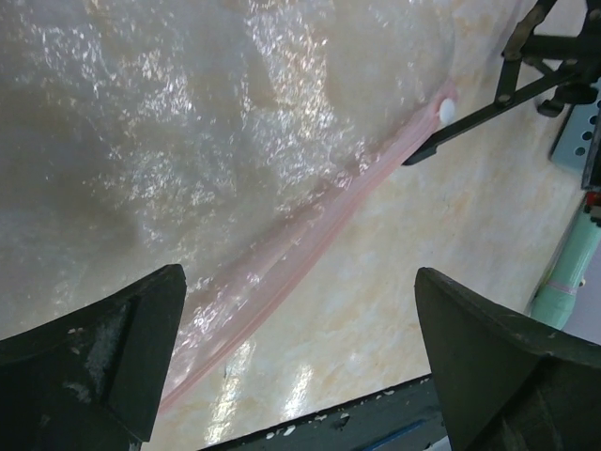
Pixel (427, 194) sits 284 millimetres from the camera.
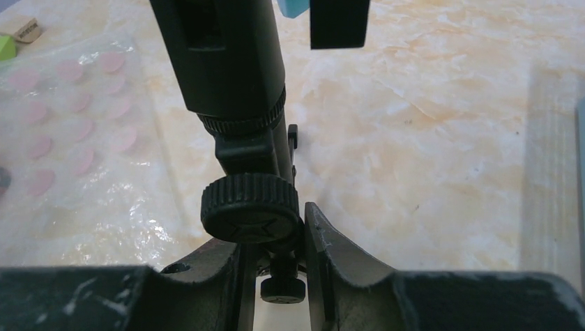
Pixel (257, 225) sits 90 millimetres from the camera.
